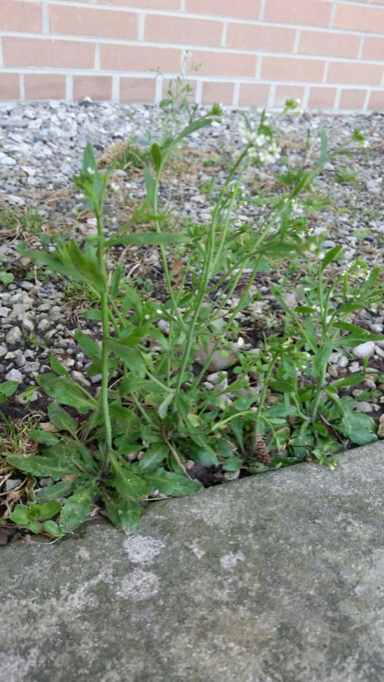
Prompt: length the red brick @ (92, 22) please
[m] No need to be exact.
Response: 0.2 m

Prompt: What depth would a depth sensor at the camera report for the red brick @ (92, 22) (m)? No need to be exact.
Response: 1.9 m

